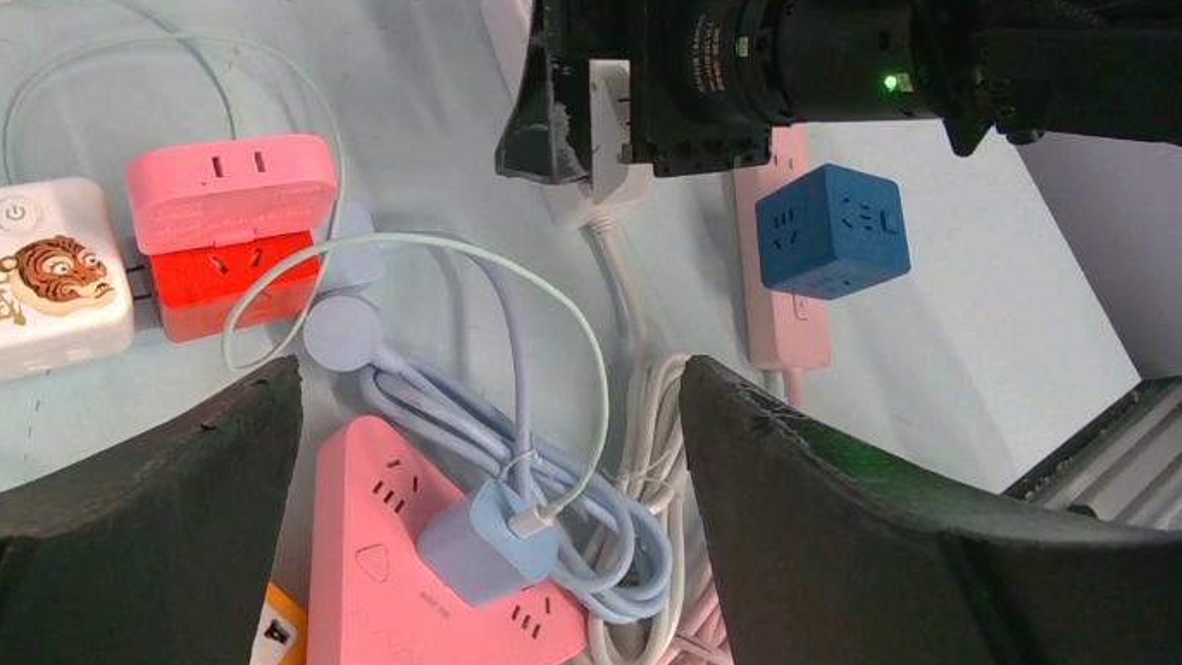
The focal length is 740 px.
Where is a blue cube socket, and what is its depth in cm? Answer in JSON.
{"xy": [829, 217], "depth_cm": 41.3}
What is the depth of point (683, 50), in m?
0.29
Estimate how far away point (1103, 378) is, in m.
0.61
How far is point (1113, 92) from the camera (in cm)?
18.7
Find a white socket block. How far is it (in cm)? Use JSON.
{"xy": [28, 274], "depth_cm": 24.9}
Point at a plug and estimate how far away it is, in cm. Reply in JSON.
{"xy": [485, 559], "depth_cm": 29.7}
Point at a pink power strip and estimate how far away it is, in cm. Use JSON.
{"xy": [404, 643], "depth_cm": 29.4}
